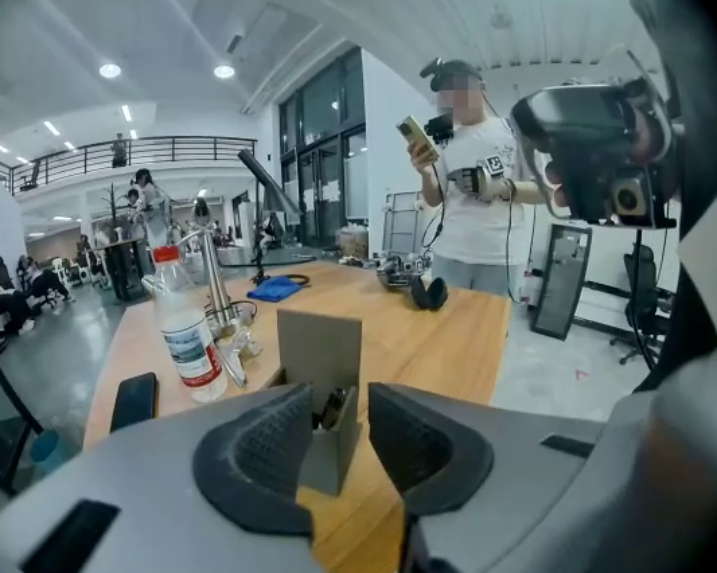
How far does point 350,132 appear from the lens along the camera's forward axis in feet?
11.468

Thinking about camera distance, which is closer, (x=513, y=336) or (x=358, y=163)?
(x=513, y=336)

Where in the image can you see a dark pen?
(331, 409)

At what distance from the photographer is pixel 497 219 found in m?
0.663

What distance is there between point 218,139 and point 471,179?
637.4 centimetres

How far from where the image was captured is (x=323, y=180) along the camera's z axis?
4.296 metres

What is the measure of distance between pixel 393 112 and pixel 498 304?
3.390m

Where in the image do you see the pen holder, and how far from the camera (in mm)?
[318, 350], 171 mm

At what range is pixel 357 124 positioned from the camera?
3.260m

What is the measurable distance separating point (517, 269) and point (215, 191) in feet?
20.682

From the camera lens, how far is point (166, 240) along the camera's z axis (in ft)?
5.915

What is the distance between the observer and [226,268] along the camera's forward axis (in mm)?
2990

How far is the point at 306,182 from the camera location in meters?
4.603

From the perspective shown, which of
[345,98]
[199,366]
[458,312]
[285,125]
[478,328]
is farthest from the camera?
[285,125]

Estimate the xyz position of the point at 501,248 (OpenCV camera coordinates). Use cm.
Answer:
(54.0, -14.4, 68.4)

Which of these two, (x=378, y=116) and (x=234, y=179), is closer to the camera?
(x=378, y=116)

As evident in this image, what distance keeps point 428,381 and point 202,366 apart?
0.329m

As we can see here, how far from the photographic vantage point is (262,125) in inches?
171.99

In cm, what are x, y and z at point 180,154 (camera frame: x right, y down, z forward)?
(-437.4, -337.3, 344.9)
